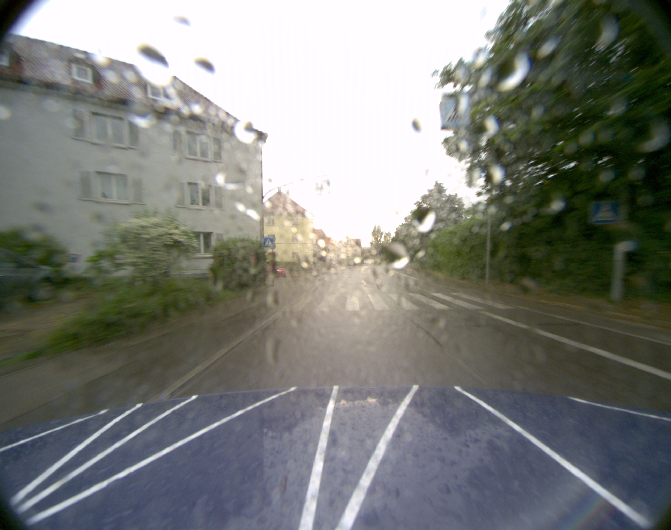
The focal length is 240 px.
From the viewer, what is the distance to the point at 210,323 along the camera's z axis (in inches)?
257

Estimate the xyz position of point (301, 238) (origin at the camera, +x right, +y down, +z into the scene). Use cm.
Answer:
(-579, -483, 3924)

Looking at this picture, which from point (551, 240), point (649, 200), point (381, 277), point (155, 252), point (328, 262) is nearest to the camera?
point (155, 252)

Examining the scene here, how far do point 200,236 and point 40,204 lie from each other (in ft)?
20.5

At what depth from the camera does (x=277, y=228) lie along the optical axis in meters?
37.8

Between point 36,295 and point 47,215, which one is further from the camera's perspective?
point 47,215

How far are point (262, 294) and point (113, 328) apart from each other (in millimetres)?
7379

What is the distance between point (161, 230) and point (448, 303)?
381 inches

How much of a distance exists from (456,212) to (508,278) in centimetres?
2260

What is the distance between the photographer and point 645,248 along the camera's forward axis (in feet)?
19.7

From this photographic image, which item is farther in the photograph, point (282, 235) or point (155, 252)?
point (282, 235)

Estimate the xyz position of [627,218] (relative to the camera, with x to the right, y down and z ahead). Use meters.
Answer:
(7.79, -1.31, 6.32)

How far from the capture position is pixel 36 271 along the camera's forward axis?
6.50 metres

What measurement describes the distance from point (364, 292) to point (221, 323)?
7857 mm

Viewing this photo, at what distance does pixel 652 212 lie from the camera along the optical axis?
631cm

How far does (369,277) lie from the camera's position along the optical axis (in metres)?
23.5

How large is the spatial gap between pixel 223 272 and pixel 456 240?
1430 cm

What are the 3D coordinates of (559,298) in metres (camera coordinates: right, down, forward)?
(7.92, 1.08, 8.38)

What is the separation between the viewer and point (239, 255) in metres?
10.7

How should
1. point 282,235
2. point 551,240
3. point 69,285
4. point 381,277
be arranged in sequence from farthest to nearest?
1. point 282,235
2. point 381,277
3. point 551,240
4. point 69,285

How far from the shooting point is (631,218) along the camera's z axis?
648cm

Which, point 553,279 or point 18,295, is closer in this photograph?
point 18,295

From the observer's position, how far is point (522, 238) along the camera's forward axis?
1037cm
